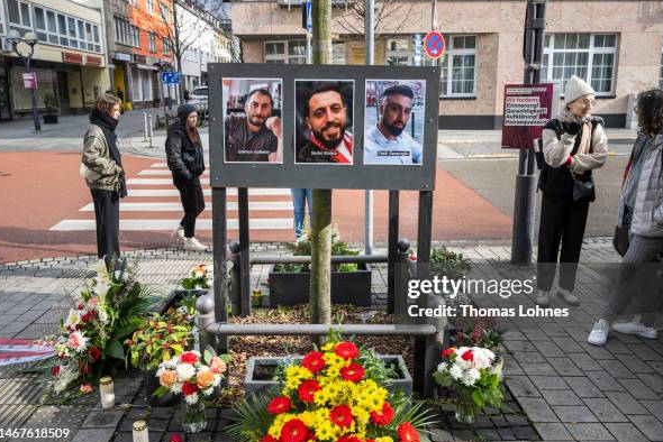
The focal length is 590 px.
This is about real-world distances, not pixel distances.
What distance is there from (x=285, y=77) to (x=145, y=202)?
7.97 m

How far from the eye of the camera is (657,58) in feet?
73.8

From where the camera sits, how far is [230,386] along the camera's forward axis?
3878mm

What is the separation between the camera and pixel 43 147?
1965cm

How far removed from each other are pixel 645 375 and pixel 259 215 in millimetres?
6733

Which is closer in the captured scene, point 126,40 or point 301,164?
point 301,164

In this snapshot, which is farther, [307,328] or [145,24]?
[145,24]

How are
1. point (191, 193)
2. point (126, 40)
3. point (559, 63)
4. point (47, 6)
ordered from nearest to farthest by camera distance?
point (191, 193) < point (559, 63) < point (47, 6) < point (126, 40)

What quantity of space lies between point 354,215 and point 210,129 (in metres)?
6.46

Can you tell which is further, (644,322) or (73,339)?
(644,322)

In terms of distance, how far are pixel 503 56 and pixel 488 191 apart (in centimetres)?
1261

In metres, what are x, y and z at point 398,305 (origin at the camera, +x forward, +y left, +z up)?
(5.09, -0.57, -0.73)

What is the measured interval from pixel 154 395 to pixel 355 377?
1459 millimetres

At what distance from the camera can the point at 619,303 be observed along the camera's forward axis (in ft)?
15.2

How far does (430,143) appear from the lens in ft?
11.5

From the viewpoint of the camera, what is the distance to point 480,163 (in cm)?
1600

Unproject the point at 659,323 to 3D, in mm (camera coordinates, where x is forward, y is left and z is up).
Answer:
(5039, -2788, -875)

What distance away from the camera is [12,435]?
342cm

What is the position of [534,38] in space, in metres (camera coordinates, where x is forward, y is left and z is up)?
(6.30, -2.16, 1.94)

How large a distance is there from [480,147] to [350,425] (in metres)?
17.1

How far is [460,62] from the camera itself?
23416mm

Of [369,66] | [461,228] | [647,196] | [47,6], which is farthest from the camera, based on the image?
[47,6]

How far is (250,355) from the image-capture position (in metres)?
4.30
